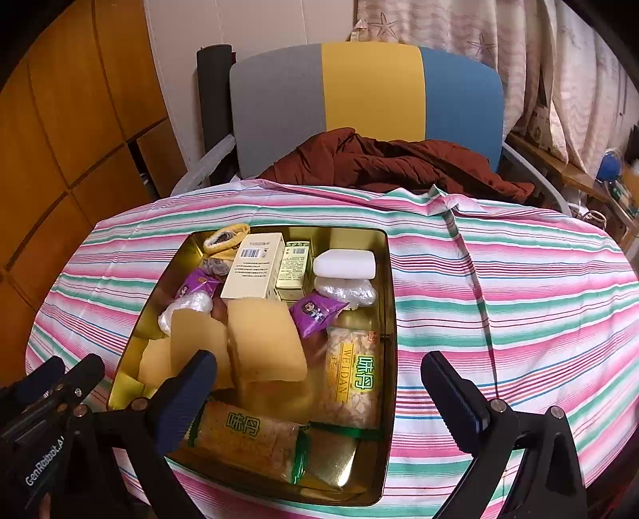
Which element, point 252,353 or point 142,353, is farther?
point 142,353

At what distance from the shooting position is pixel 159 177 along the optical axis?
3.231 feet

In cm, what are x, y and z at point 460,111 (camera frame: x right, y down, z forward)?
(54.4, -64.6, 65.8)

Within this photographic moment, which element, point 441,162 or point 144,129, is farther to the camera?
point 144,129

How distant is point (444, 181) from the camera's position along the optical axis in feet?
1.594

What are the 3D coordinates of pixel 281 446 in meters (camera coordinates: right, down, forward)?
(-0.029, 0.134, 0.163)

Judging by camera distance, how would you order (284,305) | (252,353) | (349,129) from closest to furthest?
(252,353) → (284,305) → (349,129)

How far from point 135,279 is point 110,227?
0.345 meters

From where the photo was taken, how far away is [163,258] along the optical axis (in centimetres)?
37.6

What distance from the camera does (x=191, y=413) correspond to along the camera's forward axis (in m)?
0.075

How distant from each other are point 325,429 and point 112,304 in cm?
40.5

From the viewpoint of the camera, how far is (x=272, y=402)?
0.210 metres

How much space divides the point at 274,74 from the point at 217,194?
2.063ft

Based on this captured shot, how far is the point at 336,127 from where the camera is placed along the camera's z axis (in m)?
0.788

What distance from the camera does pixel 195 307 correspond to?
0.243m

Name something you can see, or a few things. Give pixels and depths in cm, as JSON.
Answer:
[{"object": "WEIDAN packet", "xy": [354, 379], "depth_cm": 20.0}]

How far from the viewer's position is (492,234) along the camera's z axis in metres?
0.340

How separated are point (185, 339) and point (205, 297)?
0.066m
